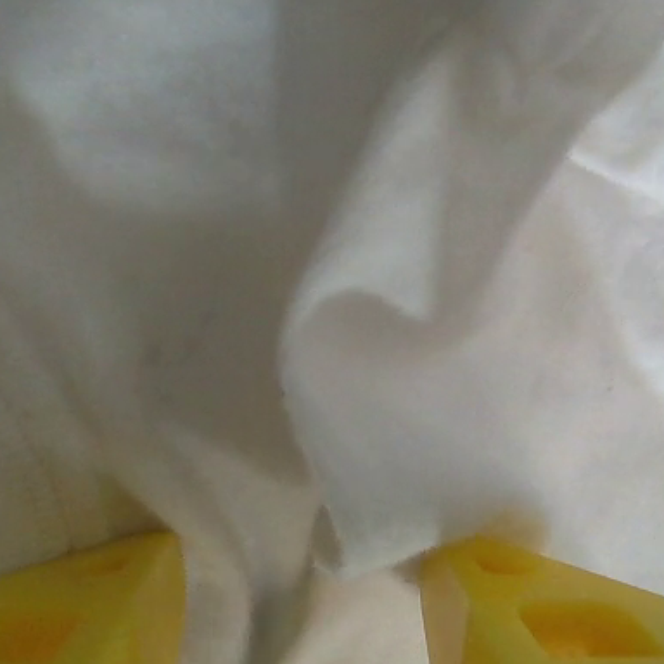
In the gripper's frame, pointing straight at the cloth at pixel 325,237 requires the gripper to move up.
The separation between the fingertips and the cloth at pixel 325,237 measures 0.045 m.
